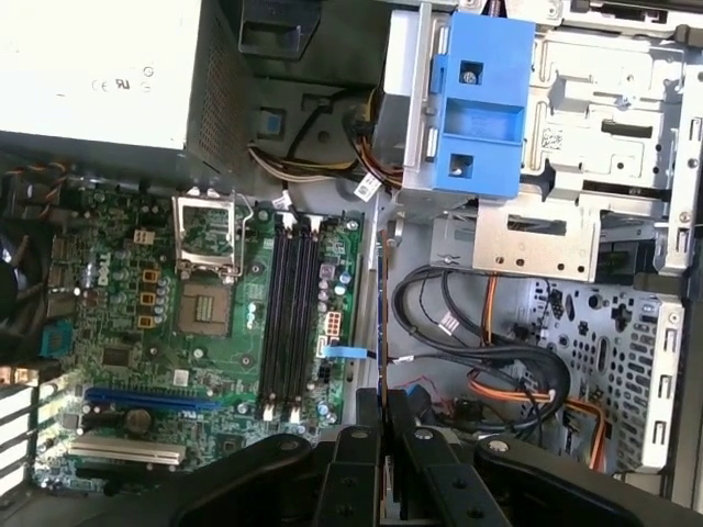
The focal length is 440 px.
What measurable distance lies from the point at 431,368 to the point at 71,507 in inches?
11.93

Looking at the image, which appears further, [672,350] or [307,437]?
[307,437]

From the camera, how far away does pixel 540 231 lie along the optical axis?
0.210 m

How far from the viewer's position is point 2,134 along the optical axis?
21.5 cm

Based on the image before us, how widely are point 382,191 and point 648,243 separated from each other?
0.624 ft

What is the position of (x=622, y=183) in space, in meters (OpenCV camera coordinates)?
(0.131, -0.041, 0.209)

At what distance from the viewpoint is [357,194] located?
33.0cm

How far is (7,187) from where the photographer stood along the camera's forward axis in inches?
11.01

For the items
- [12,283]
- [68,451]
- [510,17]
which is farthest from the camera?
[68,451]

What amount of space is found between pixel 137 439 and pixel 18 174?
8.51 inches

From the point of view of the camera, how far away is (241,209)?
331mm

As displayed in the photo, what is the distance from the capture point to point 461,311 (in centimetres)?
36.0

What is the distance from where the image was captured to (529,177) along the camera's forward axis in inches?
8.22

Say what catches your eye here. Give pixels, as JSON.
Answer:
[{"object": "ram", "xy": [381, 318]}]

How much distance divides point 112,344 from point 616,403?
359 millimetres

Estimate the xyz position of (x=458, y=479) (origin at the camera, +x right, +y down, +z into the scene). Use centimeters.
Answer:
(2.2, 4.3, 8.8)

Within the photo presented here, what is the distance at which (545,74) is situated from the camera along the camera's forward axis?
20.7 centimetres

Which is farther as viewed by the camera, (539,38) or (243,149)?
(243,149)
